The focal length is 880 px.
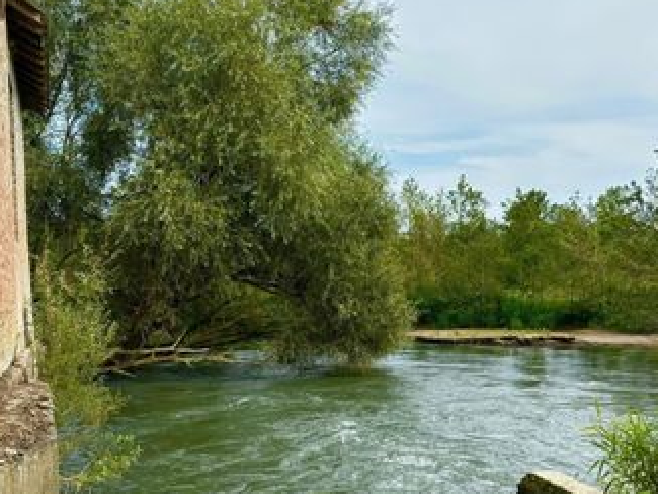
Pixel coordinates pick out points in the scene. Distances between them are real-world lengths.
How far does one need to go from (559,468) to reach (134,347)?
11.7 metres

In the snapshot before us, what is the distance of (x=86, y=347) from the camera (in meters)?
9.82

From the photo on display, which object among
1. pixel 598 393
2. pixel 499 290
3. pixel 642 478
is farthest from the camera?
pixel 499 290

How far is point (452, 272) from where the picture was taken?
42884 millimetres

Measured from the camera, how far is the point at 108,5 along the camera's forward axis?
22206mm

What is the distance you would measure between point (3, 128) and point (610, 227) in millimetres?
19865

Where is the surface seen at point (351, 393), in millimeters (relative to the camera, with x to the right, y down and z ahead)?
(430, 2899, 17146)

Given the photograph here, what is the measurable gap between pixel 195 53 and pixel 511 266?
2832 centimetres

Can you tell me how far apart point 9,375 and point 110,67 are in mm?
13749

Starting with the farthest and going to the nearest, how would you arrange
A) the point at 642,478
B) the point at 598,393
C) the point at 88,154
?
the point at 88,154, the point at 598,393, the point at 642,478

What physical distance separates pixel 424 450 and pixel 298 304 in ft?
30.1

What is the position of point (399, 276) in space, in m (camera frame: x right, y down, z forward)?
(1.67, 0.72, 21.10)

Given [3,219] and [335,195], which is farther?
[335,195]

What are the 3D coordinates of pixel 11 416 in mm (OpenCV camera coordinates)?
(-1771, 938, 4719)

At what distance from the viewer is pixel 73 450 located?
9.51 metres

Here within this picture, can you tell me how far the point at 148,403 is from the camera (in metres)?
15.7

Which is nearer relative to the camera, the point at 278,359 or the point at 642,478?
the point at 642,478

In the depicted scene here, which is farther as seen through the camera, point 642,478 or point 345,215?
point 345,215

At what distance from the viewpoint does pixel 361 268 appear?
20.0 m

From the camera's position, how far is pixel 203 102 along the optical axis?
18.5 meters

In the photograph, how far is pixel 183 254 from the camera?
1794cm

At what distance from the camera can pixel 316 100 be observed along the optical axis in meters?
22.4

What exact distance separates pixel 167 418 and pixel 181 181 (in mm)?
5710
